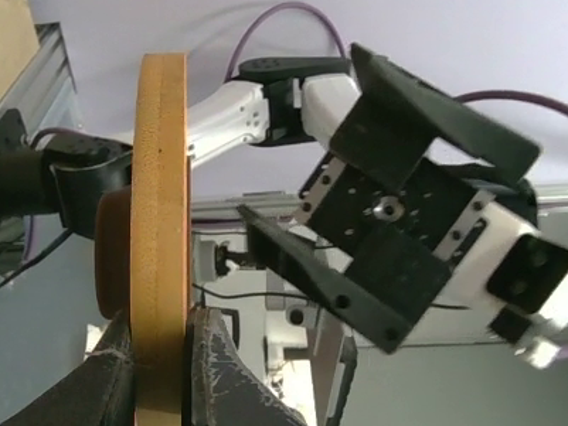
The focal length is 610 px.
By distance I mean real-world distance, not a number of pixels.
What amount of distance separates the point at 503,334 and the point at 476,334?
344.8cm

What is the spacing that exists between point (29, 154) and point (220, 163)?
1.289 feet

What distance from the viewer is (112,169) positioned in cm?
51.8

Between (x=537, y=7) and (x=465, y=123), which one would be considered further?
(x=537, y=7)

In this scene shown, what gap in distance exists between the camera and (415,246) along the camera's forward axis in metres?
0.35

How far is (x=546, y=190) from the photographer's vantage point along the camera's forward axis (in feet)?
3.00

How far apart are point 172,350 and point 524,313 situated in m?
0.26

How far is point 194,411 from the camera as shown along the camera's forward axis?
87mm

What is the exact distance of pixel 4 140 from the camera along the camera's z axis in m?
0.59

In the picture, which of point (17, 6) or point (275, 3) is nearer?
point (17, 6)

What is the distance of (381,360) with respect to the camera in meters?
3.51

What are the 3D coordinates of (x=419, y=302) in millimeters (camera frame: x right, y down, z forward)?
(74, 50, 349)

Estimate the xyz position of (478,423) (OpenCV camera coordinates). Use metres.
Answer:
(0.979, 1.080, 3.233)

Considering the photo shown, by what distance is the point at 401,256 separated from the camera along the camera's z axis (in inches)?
13.93

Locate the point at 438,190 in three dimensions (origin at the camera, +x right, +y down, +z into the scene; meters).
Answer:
(0.088, -0.013, 0.366)

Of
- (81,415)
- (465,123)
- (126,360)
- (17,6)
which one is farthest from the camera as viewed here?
(17,6)

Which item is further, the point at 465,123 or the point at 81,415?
the point at 465,123

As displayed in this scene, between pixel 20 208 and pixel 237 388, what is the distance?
507 millimetres

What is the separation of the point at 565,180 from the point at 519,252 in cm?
62.8

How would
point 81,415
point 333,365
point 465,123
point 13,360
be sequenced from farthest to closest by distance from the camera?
1. point 333,365
2. point 13,360
3. point 465,123
4. point 81,415

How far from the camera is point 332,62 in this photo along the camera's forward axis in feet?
2.34

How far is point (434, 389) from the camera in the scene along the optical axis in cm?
337.9

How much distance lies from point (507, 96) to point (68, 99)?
55.0cm
